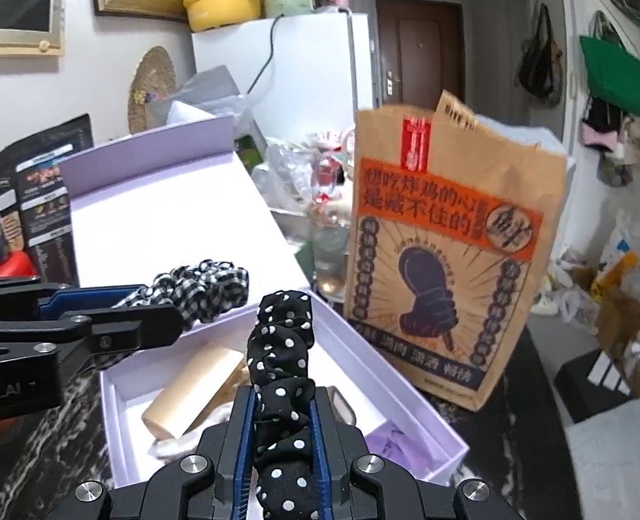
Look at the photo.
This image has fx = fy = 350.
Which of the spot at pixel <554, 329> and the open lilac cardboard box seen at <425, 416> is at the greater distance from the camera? That's the spot at pixel <554, 329>.
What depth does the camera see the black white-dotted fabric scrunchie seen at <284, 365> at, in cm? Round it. About 11 centimetres from the camera.
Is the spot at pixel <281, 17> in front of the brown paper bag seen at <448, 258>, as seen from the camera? No
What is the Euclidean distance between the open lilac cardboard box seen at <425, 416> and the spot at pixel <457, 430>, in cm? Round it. About 7 centimetres.
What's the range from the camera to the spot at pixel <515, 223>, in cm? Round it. I'd estimate 20 centimetres.
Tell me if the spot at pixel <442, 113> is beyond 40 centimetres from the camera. No
